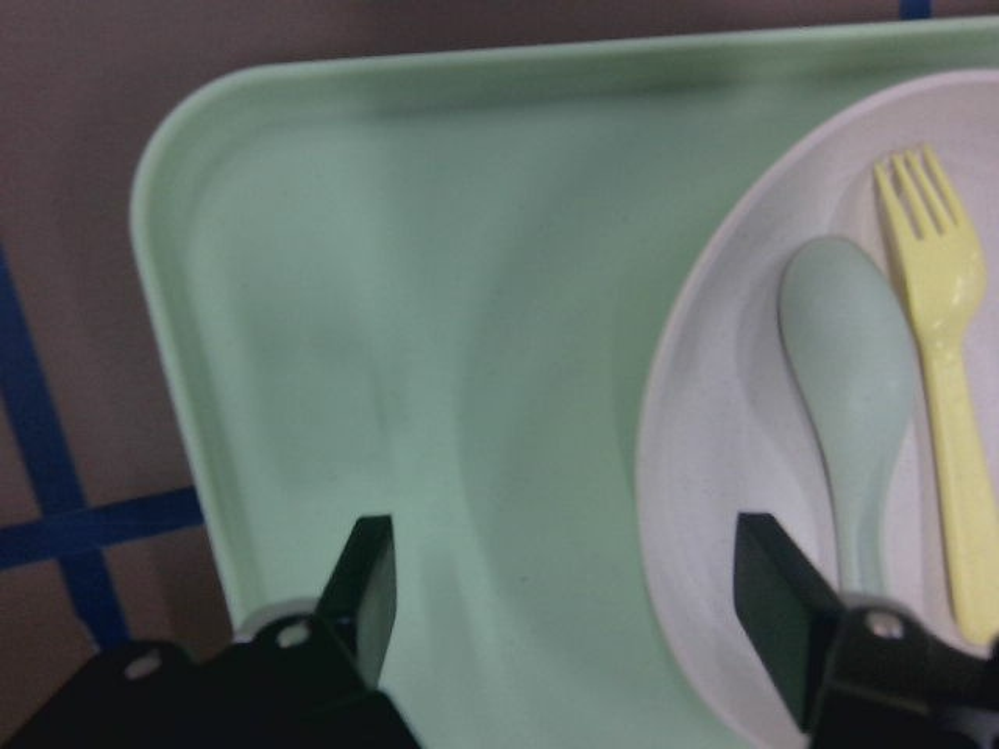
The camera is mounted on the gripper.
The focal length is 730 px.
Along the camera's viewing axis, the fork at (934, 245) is 197mm out.
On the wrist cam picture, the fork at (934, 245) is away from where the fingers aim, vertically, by 64mm up.
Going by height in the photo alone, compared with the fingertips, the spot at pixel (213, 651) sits lower.
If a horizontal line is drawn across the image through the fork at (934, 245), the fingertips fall below it.
